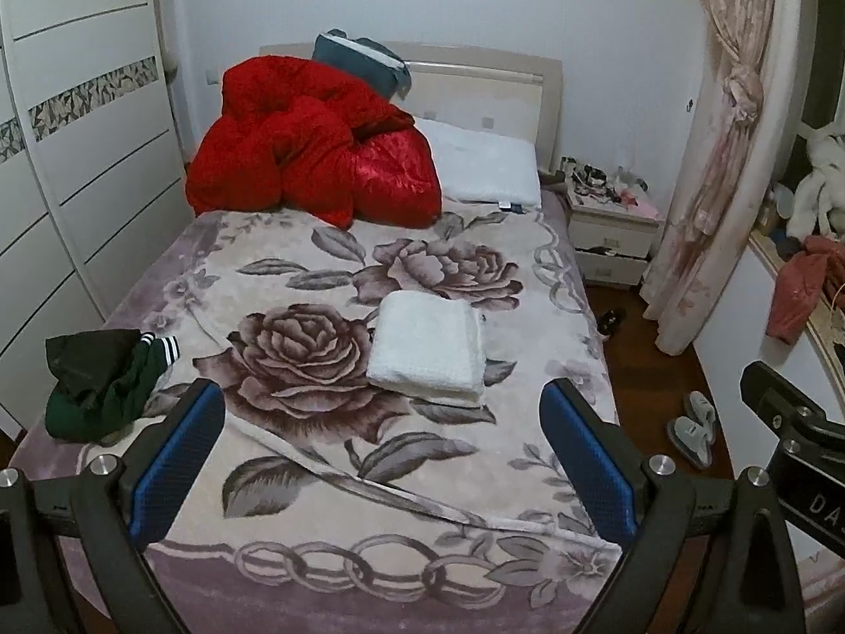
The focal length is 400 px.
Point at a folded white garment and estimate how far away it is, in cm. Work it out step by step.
Pixel: (428, 348)
Edges: (374, 337), (485, 357)
Size in pixels = √((485 - 374)² + (357 - 337)²) = 113 px
True size ≈ 27.5 cm
Depth = focal length · true size / size in pixels = 400 · 27.5 / 113 = 97.3 cm
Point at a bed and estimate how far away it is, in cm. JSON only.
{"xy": [312, 584], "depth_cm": 52.3}
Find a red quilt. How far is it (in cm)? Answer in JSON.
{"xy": [306, 152], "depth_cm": 138.9}
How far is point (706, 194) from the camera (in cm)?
115.1
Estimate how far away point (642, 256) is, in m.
1.72
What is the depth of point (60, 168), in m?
1.24
